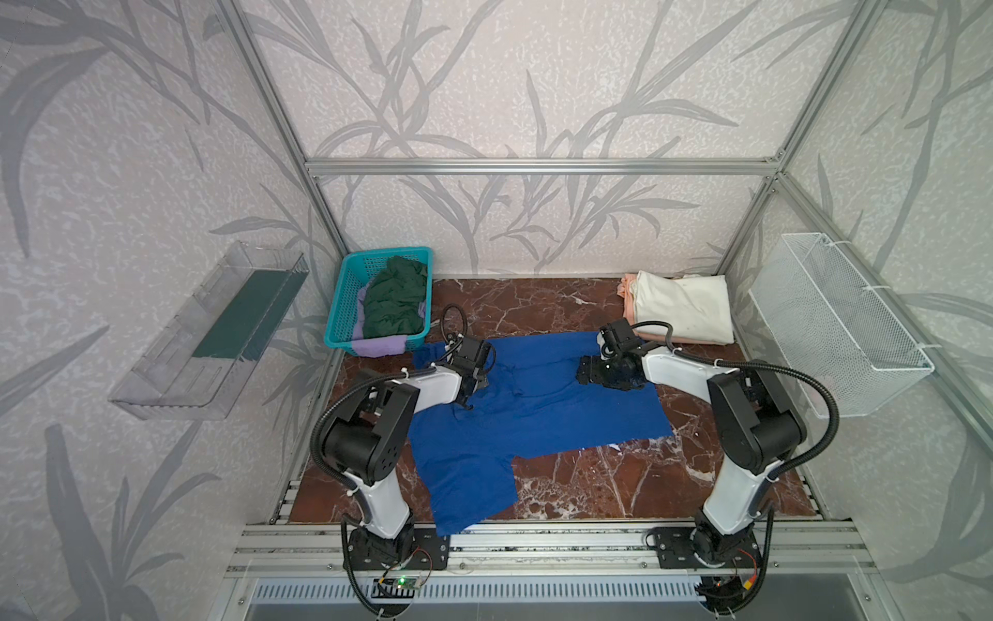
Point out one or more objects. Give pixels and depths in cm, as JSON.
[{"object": "green circuit board", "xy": [386, 588], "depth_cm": 73.7}, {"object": "purple t shirt", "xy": [374, 347], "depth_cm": 94.3}, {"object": "teal plastic laundry basket", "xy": [356, 268], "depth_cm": 117.7}, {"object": "horizontal aluminium frame bar", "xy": [738, 166], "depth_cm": 96.6}, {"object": "dark green t shirt", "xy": [394, 298], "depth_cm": 108.7}]
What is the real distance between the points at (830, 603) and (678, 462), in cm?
33.0
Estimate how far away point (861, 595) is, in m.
0.71
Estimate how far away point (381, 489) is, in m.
0.55
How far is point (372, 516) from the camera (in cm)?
59.1
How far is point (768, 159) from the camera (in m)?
0.96
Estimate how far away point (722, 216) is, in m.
1.12
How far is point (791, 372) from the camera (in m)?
0.49
